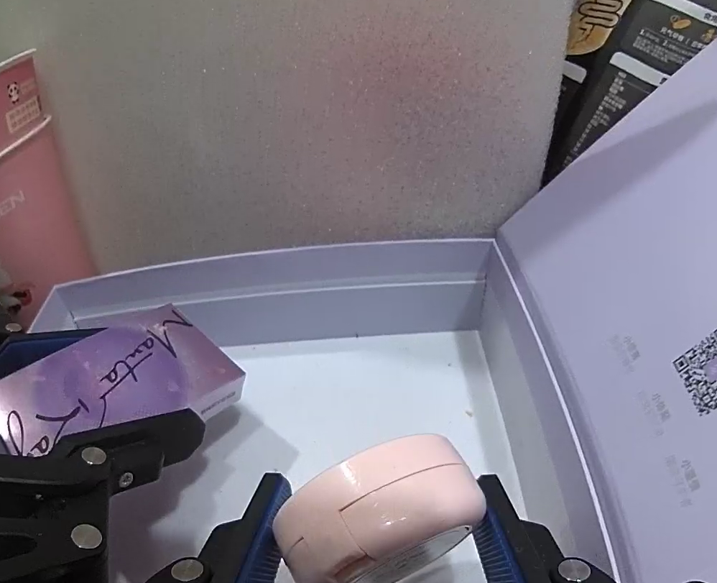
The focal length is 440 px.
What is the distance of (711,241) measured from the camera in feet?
0.32

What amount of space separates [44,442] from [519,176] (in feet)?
0.65

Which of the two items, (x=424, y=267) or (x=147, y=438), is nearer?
(x=147, y=438)

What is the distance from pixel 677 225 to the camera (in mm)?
112

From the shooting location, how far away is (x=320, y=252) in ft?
0.64

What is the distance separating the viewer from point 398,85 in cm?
15.7

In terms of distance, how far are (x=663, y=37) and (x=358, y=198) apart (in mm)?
179

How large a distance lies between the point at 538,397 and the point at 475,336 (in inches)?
3.12

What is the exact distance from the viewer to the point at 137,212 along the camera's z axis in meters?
0.22

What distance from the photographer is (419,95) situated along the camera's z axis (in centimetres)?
15.7

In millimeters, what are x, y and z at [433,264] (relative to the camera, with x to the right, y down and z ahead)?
(34, -13, 199)

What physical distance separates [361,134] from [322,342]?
104 millimetres

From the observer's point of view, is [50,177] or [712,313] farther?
[50,177]

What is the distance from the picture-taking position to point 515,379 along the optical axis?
16.6cm

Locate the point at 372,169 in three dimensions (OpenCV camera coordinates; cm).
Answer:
(0.5, -5.2, 18.3)

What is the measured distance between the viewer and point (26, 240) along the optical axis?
0.19 meters

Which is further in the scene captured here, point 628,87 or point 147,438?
point 628,87
